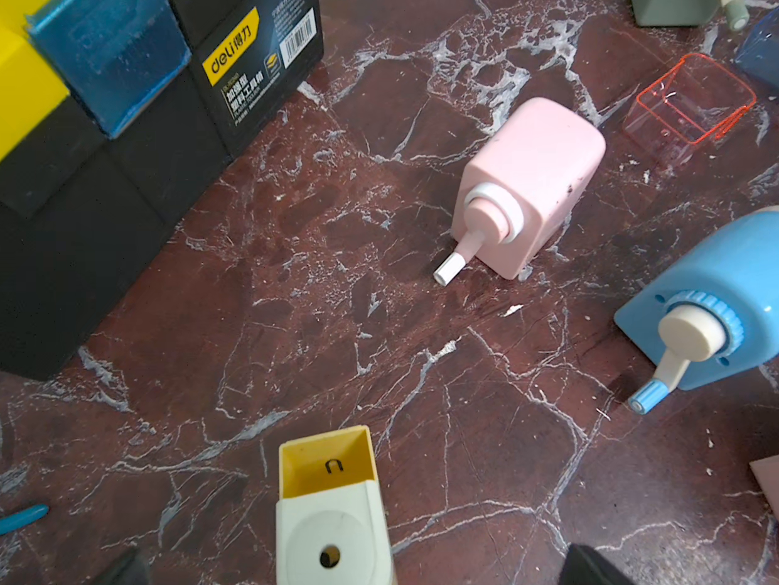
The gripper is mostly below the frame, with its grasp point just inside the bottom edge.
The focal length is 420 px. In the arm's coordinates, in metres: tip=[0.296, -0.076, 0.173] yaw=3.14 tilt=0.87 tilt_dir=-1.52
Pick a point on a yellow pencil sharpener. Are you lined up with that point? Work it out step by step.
Yellow pencil sharpener: pixel (333, 523)
Going straight down, the gripper lands at: (370, 542)
Error right in the picture ≈ -0.016 m
Error up in the picture ≈ 0.007 m
Picture right, in the arm's axes = (cos(yaw), sin(yaw)) = (cos(3.14), sin(3.14)) = (-1.000, 0.002)
Picture up, in the arm's axes = (-sin(yaw), cos(yaw)) = (-0.002, -1.000)
Move = error right * picture right + error up * picture up = -0.016 * (-1.000, 0.002) + 0.007 * (-0.002, -1.000) = (0.016, -0.007) m
New position = tip + move = (0.296, -0.076) + (0.016, -0.007) = (0.312, -0.083) m
Length of the move = sqrt(0.016^2 + (-0.007)^2) = 0.017 m
Lined up (within 0.02 m)? 0.017 < 0.02, so yes
